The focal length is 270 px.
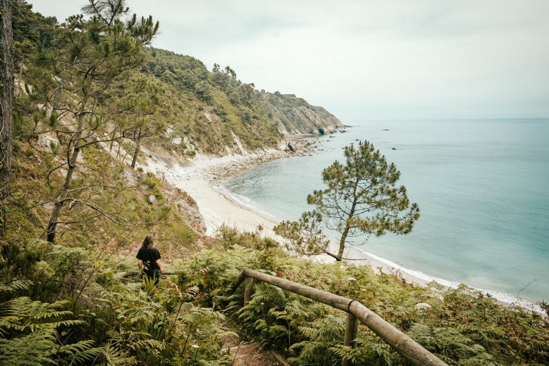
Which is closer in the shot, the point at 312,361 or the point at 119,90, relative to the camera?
the point at 312,361

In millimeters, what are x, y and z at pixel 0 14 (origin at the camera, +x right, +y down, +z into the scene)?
(-4622, -2848, 4531)

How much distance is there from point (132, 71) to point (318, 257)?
19599 millimetres

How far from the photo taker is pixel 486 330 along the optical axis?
3256mm

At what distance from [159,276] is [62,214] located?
8.10m

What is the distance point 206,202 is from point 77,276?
1205 inches

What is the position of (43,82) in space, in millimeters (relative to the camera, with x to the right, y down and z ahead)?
(-5358, -2330, 6242)

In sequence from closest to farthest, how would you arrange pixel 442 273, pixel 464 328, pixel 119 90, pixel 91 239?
pixel 464 328
pixel 91 239
pixel 442 273
pixel 119 90

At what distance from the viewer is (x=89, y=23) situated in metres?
6.30

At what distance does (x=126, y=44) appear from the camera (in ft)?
19.6

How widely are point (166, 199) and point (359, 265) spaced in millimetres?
16843

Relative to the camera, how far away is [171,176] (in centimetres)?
4247

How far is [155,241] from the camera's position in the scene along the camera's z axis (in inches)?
573

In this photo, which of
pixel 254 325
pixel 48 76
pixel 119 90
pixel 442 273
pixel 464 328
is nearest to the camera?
pixel 464 328

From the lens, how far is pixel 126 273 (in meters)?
5.13

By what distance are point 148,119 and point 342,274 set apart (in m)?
5.72

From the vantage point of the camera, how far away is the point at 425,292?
5645 millimetres

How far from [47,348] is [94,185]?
556cm

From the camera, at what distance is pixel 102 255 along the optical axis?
23.4 feet

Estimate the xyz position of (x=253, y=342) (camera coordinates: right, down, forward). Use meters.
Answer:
(-0.30, 2.34, 3.93)

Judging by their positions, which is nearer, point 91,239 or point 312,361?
point 312,361

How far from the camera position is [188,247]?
16062mm
